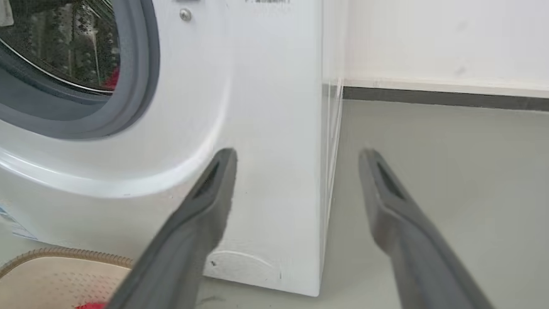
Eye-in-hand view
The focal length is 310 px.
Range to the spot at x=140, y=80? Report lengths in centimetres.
28.4 centimetres
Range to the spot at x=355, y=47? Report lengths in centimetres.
81.2 centimetres
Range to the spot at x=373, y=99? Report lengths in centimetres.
90.2 centimetres
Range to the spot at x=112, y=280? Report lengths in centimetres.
47.2 centimetres
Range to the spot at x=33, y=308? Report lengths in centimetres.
48.6 centimetres
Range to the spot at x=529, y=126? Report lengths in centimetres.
74.8 centimetres
